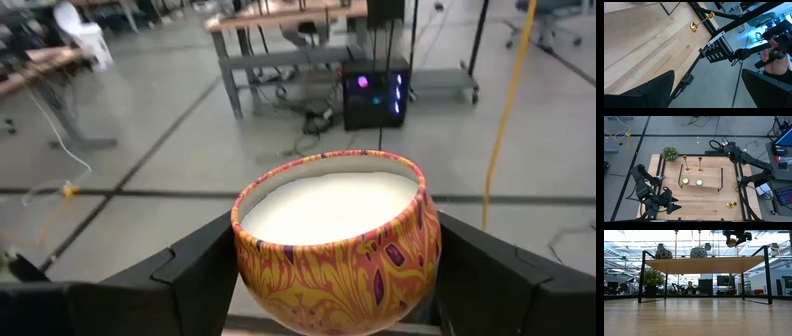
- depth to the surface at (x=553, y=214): 5.1 ft
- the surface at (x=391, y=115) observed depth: 7.4 ft
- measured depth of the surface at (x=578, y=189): 5.4 ft
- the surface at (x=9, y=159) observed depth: 8.7 ft
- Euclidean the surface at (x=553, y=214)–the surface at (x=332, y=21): 6.1 ft
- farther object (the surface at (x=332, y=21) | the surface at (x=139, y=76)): the surface at (x=139, y=76)
